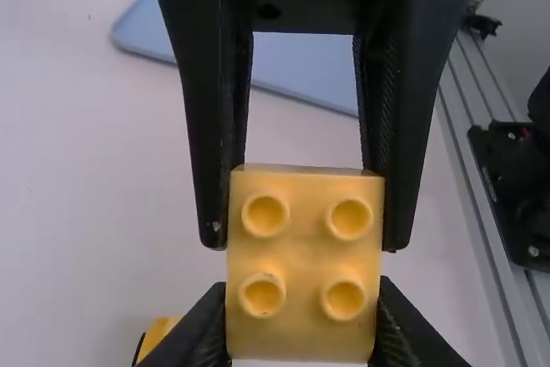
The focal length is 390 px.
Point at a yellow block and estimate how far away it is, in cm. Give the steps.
Location: (304, 260)
Edges: (298, 361), (308, 167)
Span in the image = sqrt((308 - 298)**2 + (361 - 167)**2) = 194 px
Actual span ~ 4.1 cm
Depth = focal length * actual span / span in the image = 390 * 4.1 / 194 = 8.2 cm
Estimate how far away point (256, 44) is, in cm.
56.3
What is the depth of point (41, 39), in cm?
45.2
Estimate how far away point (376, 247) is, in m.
0.078
